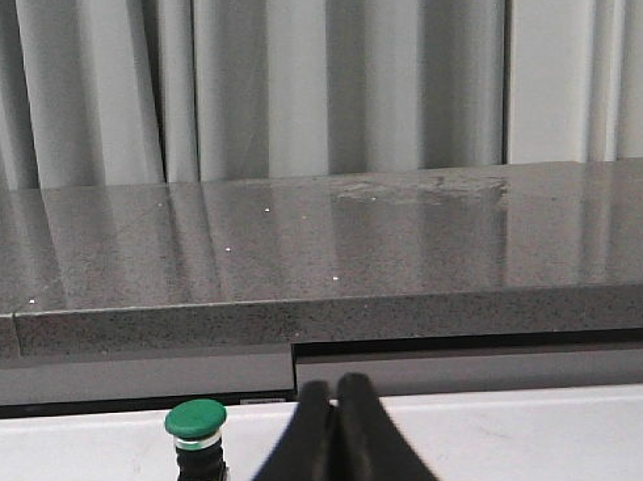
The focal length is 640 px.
Prompt: Could you work out how far sideways the hand needs to shift to line up with the green button? Measure in millimetres. Reply in plain English.
Response: Should be 87 millimetres to the left.

Prompt: How far forward is the green button, measured from the fingertips along where the gripper points? Measure in millimetres. Reply in plain English.
Response: The green button: 243 millimetres.

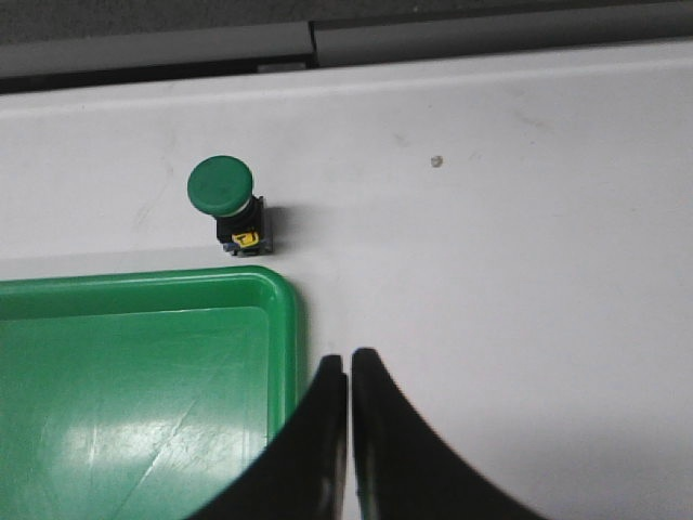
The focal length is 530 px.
Prompt: Could you work out how far sideways the hand needs to shift to line up with the green button? Measure in millimetres. Reply in plain English.
Response: Should be 75 millimetres to the left.

Prompt: How far forward is the green button, measured from the fingertips along where the gripper points? Measure in millimetres. Reply in plain English.
Response: The green button: 201 millimetres.

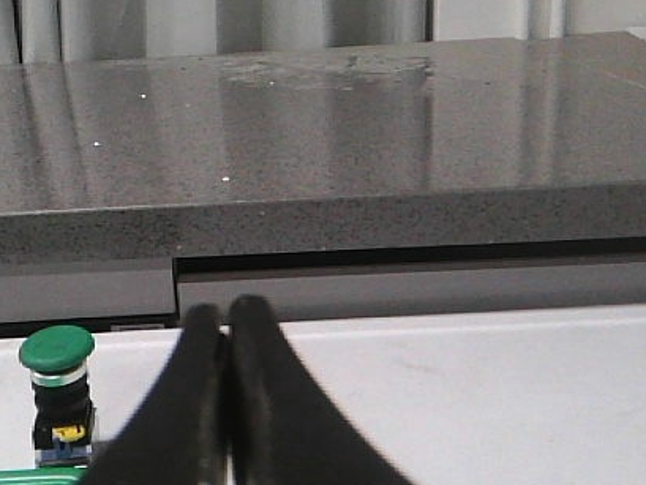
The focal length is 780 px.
Prompt: Could you work out how far sideways the hand needs to shift to line up with the green button? Measure in millimetres. Reply in plain English.
Response: Should be 88 millimetres to the left.

Prompt: How far forward is the green button, measured from the fingertips along where the gripper points? Measure in millimetres. Reply in plain English.
Response: The green button: 241 millimetres.

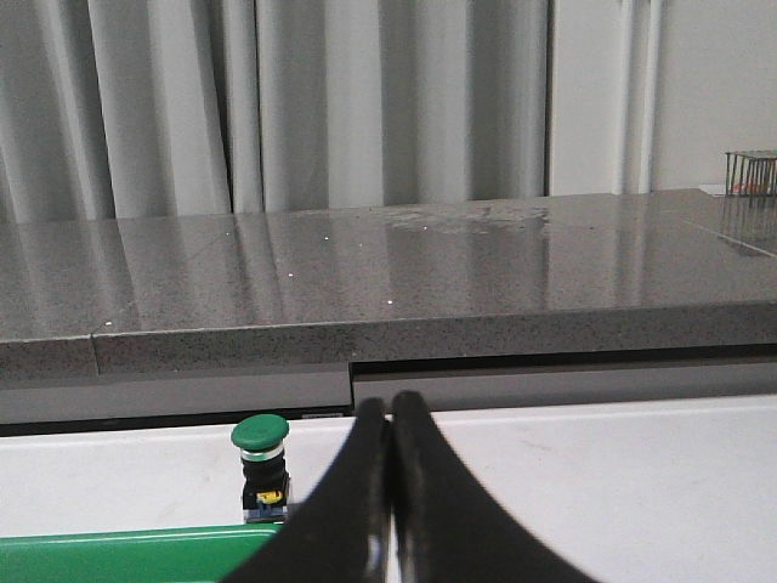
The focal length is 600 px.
Prompt: Could you work out how far sideways the hand needs to shift to line up with the green button? Measure in millimetres. Reply in plain English.
Response: Should be 88 millimetres to the left.

Prompt: How far forward is the green button, measured from the fingertips along where the gripper points? Measure in millimetres. Reply in plain English.
Response: The green button: 242 millimetres.

